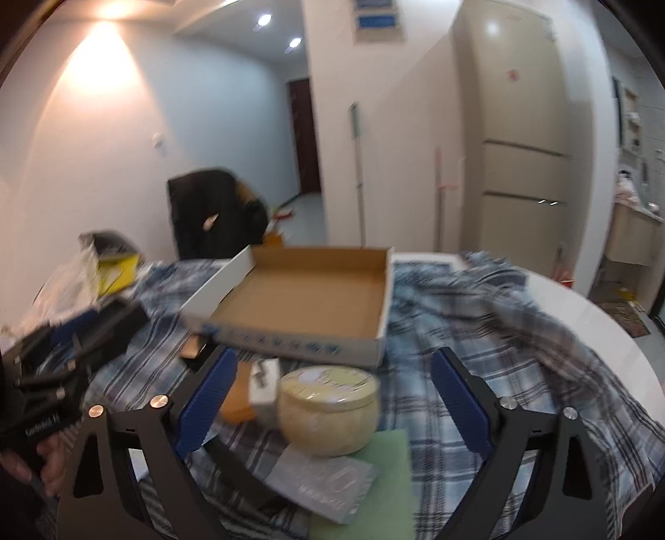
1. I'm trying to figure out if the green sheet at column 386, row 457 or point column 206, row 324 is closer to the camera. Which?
the green sheet at column 386, row 457
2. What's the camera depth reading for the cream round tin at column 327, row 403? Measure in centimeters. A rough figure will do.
about 14 centimetres
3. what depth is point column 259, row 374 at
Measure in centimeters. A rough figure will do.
about 19 centimetres
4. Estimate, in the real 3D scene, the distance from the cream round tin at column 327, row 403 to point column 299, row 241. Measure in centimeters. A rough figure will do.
about 245 centimetres
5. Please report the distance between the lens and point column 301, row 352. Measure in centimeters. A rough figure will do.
about 24 centimetres
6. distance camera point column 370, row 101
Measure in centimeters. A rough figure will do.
about 131 centimetres
